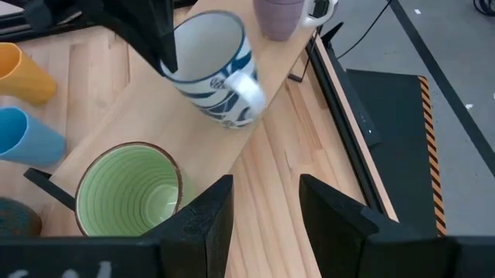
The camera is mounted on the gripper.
how much to move the arm left or right and up or down so it lines up with the lavender mug seen at x=282, y=15
Use a full sentence.
Answer:
To line the gripper up with the lavender mug seen at x=282, y=15, it should move 3.8 cm right and 9.3 cm up.
The white blue-patterned mug seen at x=213, y=78, relative to the gripper: left side or right side? Use a full sentence.
Answer:
To reach the white blue-patterned mug seen at x=213, y=78, the hand has to go left.
Q: in the gripper's frame, how should the end effector translate to align with the green mug seen at x=134, y=189? Use a full sentence.
Answer:
Getting the TCP in line with the green mug seen at x=134, y=189 takes 12.6 cm left and 8.5 cm down.
What's the image-vertical offset of the white blue-patterned mug seen at x=213, y=78 from the gripper's line in the wrist camera? Use a full sentence.
Answer:
According to the wrist camera, the white blue-patterned mug seen at x=213, y=78 sits relative to the claw's center line at 3.0 cm up.
How far in the gripper's pointing direction does the lavender mug seen at x=282, y=15 lie beyond the fingertips? Use a full sentence.
Answer:
In the gripper's forward direction, the gap from the tips to the lavender mug seen at x=282, y=15 measures 26.2 cm.
